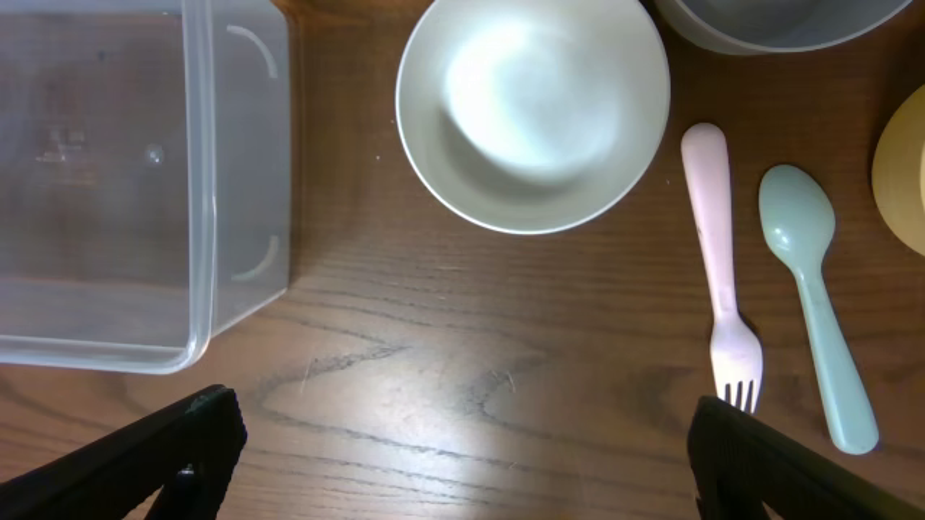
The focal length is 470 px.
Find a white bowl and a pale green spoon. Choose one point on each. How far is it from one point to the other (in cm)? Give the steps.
White bowl: pixel (531, 96), depth ≈ 24.7 cm
Pale green spoon: pixel (798, 214), depth ≈ 23.4 cm
Offset across the image ≈ 14.7 cm
Depth offset = 24.7 − 23.4 = 1.3 cm
Total distance = √(offset across the image² + depth offset²) = √(14.7² + 1.3²) = 14.8 cm
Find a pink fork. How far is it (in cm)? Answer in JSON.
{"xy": [737, 367], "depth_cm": 25.0}
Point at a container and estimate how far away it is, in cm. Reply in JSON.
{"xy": [146, 80], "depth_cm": 27.0}
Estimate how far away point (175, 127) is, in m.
0.27
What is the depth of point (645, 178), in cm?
24.8
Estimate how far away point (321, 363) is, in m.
0.28
